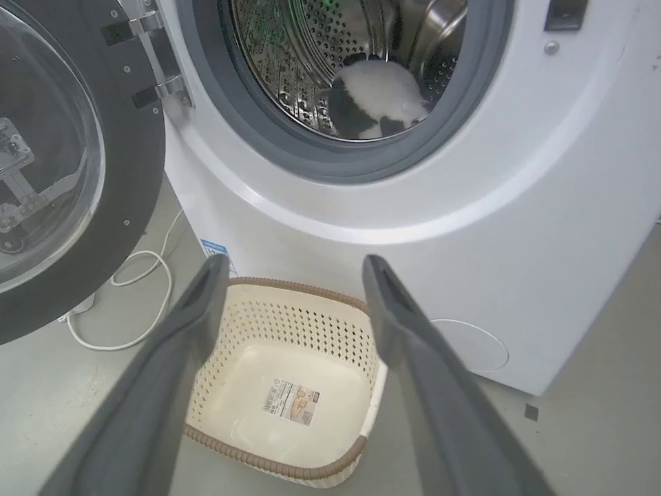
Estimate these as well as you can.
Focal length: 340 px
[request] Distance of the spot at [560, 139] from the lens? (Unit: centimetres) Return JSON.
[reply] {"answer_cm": 28.1}
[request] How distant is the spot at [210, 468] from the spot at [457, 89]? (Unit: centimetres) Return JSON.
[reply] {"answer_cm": 57.0}
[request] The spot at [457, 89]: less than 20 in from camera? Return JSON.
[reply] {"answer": true}
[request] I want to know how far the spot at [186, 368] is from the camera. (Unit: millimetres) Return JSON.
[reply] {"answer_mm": 71}
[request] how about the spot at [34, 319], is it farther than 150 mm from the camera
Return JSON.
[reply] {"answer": true}
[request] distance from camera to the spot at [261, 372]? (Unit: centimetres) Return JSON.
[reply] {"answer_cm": 57.7}
